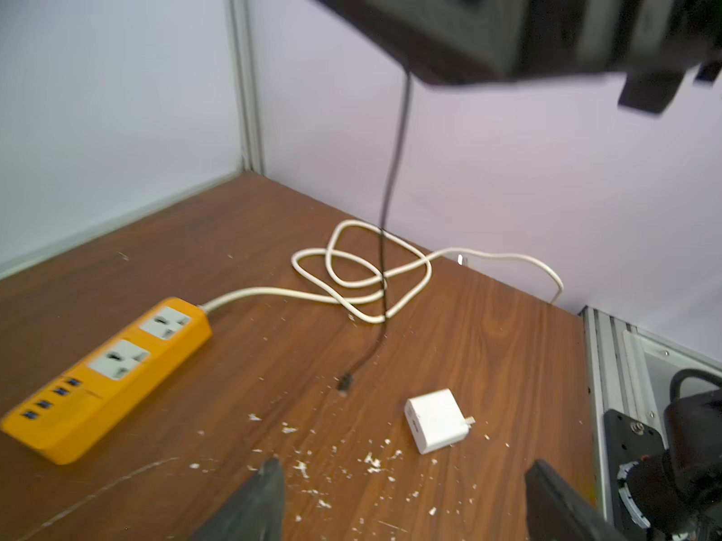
Compared with the jaws, the white charger cube is off to the right.
With respect to the gripper tips, the lateral displacement of the orange power strip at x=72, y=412 is 10.7 inches to the left.
